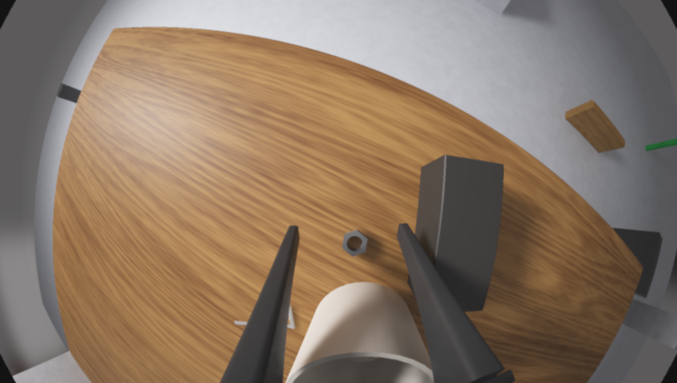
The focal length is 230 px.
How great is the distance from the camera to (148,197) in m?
0.219

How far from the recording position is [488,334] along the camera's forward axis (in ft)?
0.588

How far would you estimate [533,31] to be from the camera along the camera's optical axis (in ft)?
2.789

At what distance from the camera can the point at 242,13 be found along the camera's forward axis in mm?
1013

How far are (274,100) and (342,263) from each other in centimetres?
16.4

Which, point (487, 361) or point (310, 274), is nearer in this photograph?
point (487, 361)

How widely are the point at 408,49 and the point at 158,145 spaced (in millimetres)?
1078

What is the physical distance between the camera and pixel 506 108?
86.8 centimetres

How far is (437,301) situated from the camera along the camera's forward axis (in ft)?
0.304

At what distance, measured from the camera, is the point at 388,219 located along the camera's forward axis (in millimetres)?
194

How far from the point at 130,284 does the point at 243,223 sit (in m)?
0.234

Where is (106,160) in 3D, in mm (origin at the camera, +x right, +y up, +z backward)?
(-361, 48, -232)

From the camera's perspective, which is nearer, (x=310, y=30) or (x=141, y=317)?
(x=141, y=317)

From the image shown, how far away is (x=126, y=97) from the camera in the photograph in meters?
0.233

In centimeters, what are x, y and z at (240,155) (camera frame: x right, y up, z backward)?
(-9.3, 3.4, -20.8)

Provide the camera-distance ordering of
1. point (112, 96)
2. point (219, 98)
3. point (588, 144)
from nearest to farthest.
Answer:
point (219, 98)
point (112, 96)
point (588, 144)

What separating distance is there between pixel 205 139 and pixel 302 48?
5.42 inches
